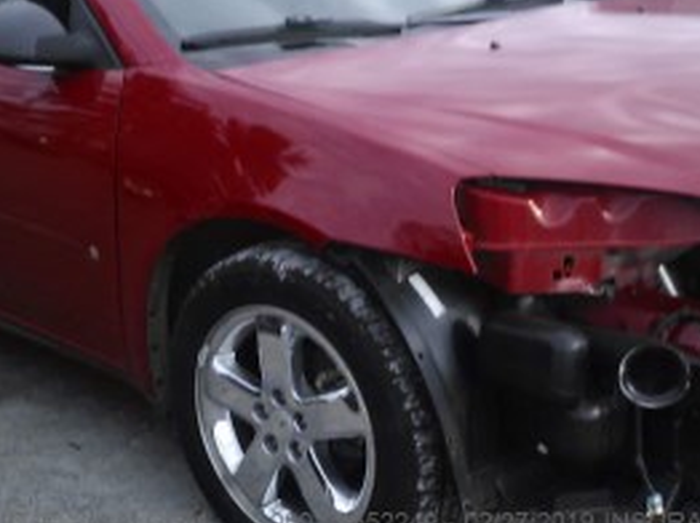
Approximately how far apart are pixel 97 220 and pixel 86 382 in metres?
1.07

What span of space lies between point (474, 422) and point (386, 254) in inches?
14.9

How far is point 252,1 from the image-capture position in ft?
12.4

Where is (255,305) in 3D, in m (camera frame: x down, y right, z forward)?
(0.10, -0.21, 3.28)

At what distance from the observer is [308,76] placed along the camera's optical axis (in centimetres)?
337

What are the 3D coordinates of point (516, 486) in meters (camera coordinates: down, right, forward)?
(0.46, 0.34, 3.10)

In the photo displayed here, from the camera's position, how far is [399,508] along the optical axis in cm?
313

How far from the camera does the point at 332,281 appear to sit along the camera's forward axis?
3.12m

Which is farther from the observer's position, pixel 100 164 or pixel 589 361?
pixel 100 164

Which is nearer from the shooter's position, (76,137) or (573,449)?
(573,449)

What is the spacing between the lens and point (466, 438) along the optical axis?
9.97ft

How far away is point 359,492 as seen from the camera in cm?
328

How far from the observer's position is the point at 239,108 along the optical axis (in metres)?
3.29

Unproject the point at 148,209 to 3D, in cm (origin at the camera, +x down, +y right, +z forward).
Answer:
(-12, -47, 351)

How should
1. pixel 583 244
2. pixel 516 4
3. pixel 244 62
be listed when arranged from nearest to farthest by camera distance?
1. pixel 583 244
2. pixel 244 62
3. pixel 516 4

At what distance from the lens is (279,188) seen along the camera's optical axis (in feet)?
10.4

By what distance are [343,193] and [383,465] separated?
0.57 m

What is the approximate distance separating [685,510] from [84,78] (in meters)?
1.71

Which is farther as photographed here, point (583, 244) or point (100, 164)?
point (100, 164)

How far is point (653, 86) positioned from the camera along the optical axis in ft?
10.8

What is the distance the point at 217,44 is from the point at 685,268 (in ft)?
4.02

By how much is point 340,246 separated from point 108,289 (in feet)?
2.74

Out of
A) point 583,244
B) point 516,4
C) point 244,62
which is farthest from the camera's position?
point 516,4
